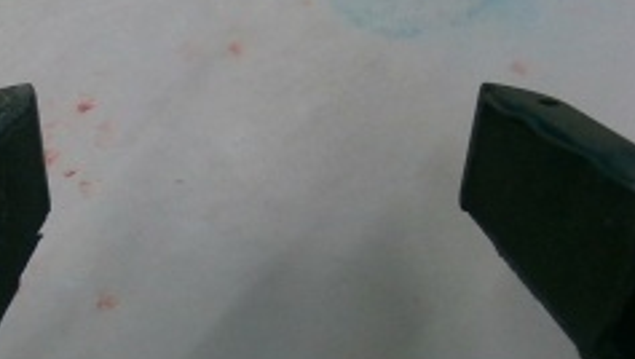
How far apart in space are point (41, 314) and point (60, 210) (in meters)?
0.027

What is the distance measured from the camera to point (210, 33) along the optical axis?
0.162 m

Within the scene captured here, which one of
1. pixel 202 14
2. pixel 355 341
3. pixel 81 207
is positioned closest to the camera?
pixel 355 341

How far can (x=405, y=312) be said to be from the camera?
0.122m

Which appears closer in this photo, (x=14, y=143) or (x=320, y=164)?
(x=14, y=143)

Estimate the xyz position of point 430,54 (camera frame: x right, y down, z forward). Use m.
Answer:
(0.027, -0.031, 0.148)

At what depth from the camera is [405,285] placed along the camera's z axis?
124 millimetres

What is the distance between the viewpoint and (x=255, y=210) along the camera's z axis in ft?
0.446

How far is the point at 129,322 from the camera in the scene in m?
0.128

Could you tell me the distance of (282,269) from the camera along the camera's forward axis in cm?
12.9

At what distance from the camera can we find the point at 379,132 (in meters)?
0.141

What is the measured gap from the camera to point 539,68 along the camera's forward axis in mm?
142

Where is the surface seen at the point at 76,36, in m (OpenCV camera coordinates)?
(-0.075, -0.045, 0.171)

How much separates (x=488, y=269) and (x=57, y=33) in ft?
0.461

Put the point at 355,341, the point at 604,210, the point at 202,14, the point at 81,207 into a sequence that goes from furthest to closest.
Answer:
the point at 202,14
the point at 81,207
the point at 355,341
the point at 604,210

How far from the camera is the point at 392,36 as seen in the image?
15.2 centimetres

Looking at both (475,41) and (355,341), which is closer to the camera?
(355,341)

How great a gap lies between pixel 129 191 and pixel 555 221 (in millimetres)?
98

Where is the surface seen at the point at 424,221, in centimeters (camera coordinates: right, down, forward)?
(2.2, 0.9, 13.0)

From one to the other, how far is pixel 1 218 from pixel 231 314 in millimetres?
58

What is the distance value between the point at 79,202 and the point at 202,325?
48 mm

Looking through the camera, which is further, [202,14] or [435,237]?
[202,14]

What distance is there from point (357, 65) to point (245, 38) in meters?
0.033
